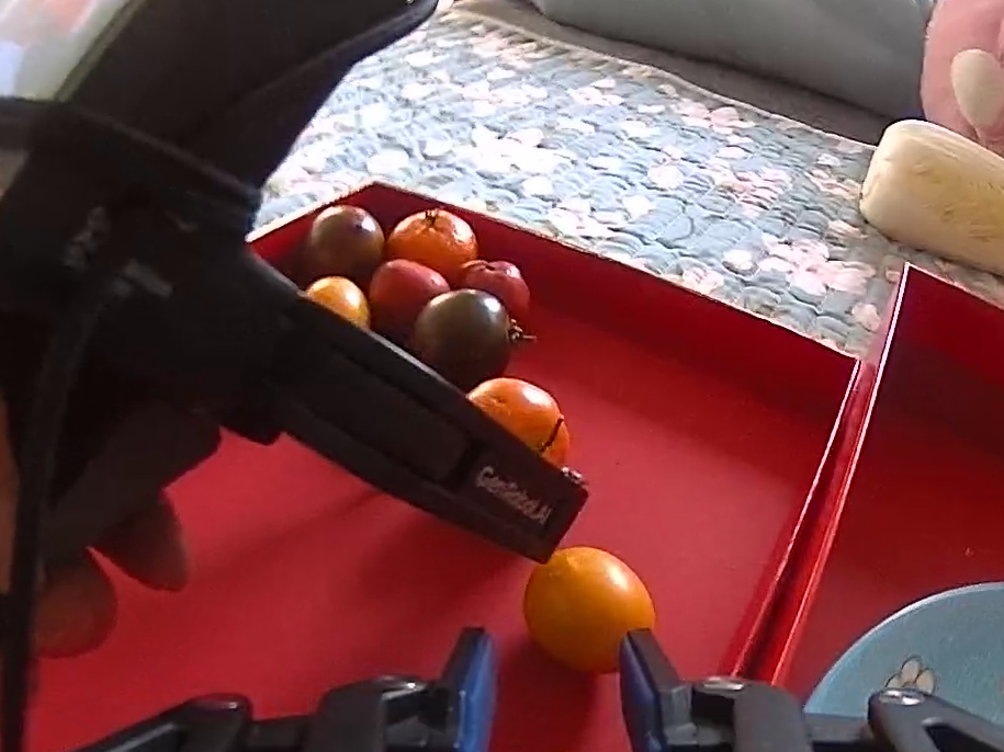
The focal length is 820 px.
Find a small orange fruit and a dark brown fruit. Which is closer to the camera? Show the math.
Small orange fruit: pixel (587, 599), depth ≈ 20.2 cm
Dark brown fruit: pixel (460, 337), depth ≈ 29.0 cm
Depths: 20.2 < 29.0
Answer: small orange fruit
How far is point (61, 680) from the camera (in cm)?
18.7
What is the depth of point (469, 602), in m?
0.232
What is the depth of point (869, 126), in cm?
67.4
